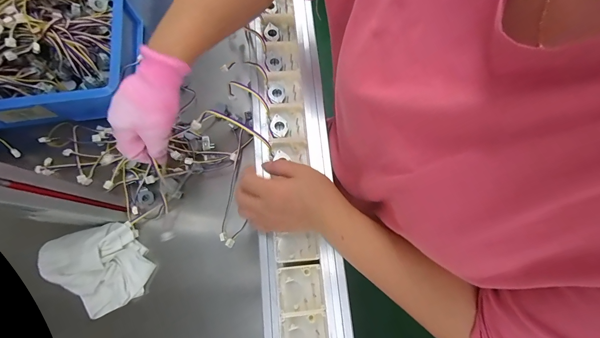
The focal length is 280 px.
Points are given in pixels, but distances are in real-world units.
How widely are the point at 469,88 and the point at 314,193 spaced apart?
0.17 m

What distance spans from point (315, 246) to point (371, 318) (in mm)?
1943

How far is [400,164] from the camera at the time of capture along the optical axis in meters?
0.23

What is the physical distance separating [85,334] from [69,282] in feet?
0.86

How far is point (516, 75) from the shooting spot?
161 millimetres

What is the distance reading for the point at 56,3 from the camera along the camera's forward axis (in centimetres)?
52.6

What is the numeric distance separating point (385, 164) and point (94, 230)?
1.530ft

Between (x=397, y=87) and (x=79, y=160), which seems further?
(x=79, y=160)

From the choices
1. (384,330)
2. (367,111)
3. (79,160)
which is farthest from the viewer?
(384,330)

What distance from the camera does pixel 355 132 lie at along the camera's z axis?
289mm

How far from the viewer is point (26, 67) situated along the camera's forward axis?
1.617 feet

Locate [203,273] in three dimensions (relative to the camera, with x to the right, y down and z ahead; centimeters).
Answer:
(-25.6, 27.6, 74.8)

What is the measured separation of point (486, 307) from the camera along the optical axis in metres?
0.23

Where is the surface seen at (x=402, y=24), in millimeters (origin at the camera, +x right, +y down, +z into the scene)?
(75, -105, 206)

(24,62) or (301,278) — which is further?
(24,62)

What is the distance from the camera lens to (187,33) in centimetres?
31.8

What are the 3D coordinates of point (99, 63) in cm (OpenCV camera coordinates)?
(-37.4, -19.7, 52.5)

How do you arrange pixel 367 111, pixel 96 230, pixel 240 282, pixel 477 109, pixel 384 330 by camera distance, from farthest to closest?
pixel 384 330
pixel 240 282
pixel 96 230
pixel 367 111
pixel 477 109

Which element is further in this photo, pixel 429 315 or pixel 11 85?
pixel 11 85

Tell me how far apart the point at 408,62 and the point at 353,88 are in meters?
0.07

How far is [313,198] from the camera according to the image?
29.5 cm

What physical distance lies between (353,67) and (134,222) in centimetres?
43.9

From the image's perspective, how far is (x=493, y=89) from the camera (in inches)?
6.72
